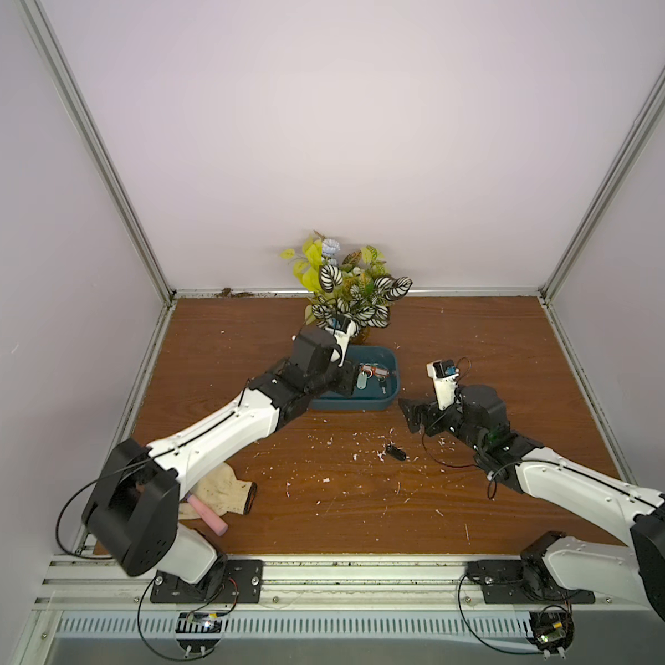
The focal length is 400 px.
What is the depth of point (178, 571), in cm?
58.2
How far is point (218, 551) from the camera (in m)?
0.657
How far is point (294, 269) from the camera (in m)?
1.003
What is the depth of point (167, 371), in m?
1.097
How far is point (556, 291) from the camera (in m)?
1.234
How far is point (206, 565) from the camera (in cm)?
63.1
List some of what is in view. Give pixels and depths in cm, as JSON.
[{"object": "black head key", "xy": [393, 451], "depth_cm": 90.9}]
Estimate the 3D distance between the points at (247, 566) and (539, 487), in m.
0.550
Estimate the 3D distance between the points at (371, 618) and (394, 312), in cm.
60.8
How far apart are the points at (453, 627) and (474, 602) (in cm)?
5.7
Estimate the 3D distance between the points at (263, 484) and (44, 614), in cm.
44.1
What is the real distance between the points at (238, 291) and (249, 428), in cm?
80.7
